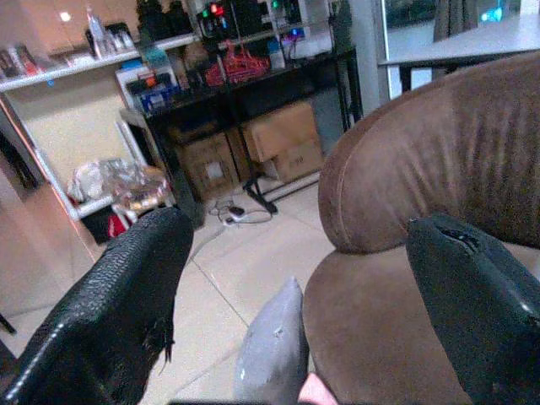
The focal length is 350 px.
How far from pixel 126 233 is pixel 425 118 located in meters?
0.814

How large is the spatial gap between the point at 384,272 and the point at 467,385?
0.701 m

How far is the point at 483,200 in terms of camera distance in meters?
0.751

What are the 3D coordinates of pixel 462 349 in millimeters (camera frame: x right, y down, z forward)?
(41, 32, 74)

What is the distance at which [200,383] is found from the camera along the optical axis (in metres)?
1.093

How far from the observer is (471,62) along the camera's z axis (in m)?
0.919

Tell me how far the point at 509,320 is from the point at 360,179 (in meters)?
0.739

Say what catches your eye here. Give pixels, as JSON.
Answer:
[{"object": "dark shelf", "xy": [245, 84]}]

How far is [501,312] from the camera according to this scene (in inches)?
2.56

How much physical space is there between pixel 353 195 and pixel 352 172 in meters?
0.052

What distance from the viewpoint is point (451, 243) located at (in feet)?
0.256

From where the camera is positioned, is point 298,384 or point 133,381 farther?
point 298,384

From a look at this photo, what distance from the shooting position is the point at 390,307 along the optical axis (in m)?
0.640

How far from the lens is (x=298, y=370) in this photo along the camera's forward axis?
27.51 inches

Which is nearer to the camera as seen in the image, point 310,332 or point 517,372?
point 517,372

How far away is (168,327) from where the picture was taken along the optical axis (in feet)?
0.264

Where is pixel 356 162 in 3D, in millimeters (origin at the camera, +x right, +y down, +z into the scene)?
(186, -95, 785)

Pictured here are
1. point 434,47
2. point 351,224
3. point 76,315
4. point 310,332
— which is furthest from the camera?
point 434,47
